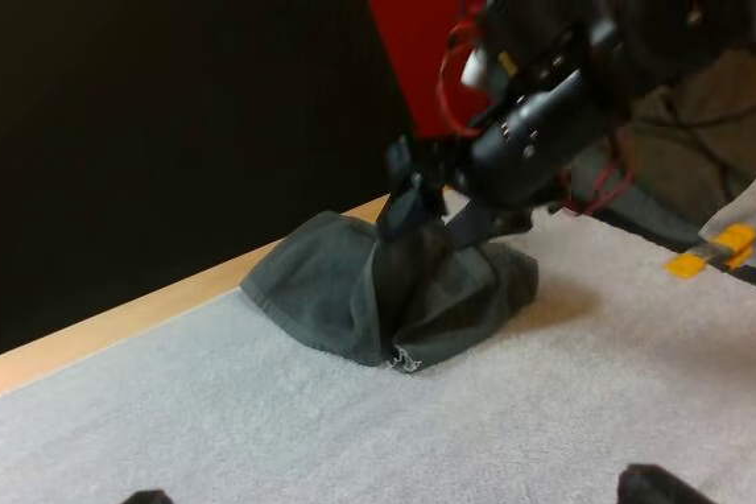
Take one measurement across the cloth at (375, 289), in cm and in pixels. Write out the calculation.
Actual size: about 24.0 cm
Opposite edges: (252, 271), (516, 311)
Size in pixels = sqrt((516 - 252)^2 + (311 - 271)^2) = 267 px
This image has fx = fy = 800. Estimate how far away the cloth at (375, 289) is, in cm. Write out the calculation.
Depth = focal length * actual size / size in pixels = 800 * 24.0 / 267 = 71.9 cm
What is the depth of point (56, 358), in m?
0.650
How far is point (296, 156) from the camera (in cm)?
96.8
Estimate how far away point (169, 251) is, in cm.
90.5
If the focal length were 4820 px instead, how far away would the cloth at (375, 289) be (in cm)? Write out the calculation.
Depth = focal length * actual size / size in pixels = 4820 * 24.0 / 267 = 433.3 cm
